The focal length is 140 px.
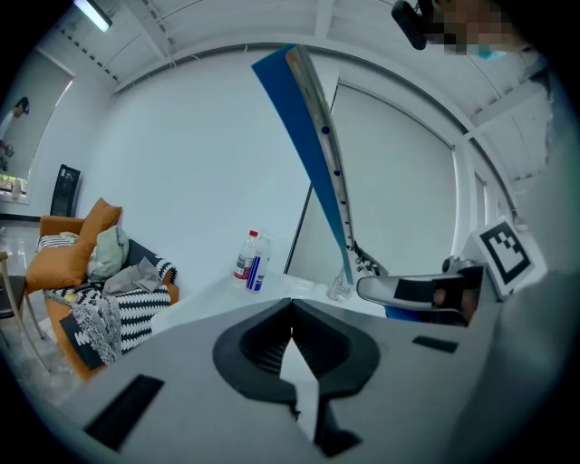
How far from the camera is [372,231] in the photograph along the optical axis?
862 millimetres

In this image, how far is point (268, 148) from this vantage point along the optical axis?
27.48 inches

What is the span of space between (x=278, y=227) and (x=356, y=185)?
2.073 ft

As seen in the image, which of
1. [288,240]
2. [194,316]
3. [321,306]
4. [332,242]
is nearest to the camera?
[321,306]

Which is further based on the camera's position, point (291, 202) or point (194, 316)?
point (291, 202)

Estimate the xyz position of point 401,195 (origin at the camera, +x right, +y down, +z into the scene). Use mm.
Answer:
(868, -276, 865)

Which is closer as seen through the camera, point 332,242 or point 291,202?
point 291,202

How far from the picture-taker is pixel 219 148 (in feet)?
2.30

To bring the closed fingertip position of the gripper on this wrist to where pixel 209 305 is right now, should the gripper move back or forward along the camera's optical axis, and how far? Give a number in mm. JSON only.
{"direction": "forward", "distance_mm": 211}

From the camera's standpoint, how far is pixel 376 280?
12.9 cm

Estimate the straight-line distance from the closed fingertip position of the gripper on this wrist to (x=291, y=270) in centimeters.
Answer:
77.9

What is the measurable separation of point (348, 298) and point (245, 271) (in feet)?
1.68

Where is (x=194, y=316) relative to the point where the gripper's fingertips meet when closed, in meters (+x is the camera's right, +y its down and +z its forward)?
(-0.238, 0.155, 0.150)

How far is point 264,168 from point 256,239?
412mm

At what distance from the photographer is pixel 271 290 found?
0.55 m

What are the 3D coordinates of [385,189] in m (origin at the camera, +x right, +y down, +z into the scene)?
(0.710, -0.304, 0.868)

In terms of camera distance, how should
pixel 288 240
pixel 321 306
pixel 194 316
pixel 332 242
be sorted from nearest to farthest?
pixel 321 306, pixel 194 316, pixel 288 240, pixel 332 242

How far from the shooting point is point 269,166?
0.69 meters

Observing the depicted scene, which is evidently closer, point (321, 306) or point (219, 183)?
point (321, 306)

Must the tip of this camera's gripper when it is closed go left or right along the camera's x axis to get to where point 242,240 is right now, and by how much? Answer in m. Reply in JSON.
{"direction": "left", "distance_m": 0.249}

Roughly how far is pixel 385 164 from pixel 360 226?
0.55m

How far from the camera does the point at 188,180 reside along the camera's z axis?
2.289 ft

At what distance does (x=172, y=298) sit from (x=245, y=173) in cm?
82.9

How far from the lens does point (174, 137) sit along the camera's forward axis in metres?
0.71

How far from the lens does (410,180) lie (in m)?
0.87

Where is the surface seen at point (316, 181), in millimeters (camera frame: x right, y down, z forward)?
(18, -32, 84)

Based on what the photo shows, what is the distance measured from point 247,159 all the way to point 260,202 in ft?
0.87
